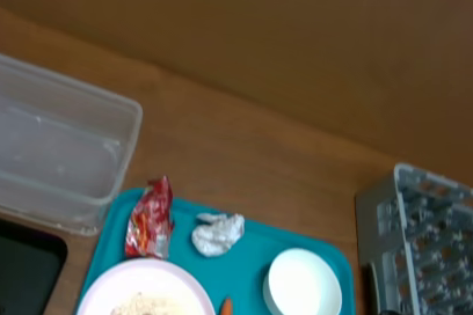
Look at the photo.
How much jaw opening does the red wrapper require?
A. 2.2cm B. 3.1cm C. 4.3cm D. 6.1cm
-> D
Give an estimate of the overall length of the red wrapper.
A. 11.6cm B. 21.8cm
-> A
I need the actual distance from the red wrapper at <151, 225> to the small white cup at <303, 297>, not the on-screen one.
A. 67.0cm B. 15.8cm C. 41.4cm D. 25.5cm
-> D
